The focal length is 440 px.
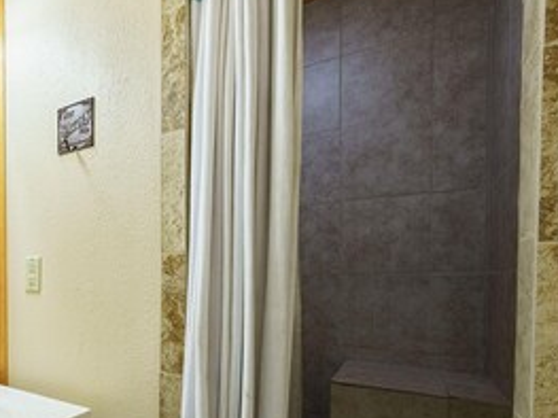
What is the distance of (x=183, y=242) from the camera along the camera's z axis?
1081 mm

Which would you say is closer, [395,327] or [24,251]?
[24,251]

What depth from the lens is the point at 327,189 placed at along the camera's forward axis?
2.33 m

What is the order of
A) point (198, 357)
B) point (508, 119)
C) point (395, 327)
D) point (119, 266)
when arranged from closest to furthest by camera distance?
point (198, 357)
point (119, 266)
point (508, 119)
point (395, 327)

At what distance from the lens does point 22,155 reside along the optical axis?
51.0 inches

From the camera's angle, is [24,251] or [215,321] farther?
[24,251]

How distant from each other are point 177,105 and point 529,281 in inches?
31.4

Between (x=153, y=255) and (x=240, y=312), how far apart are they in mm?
287

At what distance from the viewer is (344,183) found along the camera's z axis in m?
2.31

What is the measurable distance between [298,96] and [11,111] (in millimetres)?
910

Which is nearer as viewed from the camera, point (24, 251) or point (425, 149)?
point (24, 251)

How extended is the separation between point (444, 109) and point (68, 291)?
170cm

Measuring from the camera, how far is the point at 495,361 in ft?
6.22

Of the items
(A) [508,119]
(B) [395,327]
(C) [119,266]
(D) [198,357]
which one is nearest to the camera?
(D) [198,357]

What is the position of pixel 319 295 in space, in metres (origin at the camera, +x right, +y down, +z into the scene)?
(0.15, 0.44, 2.28)

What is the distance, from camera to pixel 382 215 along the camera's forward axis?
7.33ft

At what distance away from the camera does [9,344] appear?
1231mm

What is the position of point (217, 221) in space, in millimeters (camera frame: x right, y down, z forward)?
(-156, 33, 1049)

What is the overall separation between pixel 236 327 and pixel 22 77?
1.06 meters

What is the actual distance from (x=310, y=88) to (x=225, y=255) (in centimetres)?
157

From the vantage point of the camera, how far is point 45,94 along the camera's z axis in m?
1.29

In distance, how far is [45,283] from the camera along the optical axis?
122 centimetres

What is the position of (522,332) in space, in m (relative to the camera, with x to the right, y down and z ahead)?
(0.41, 0.24, 0.97)
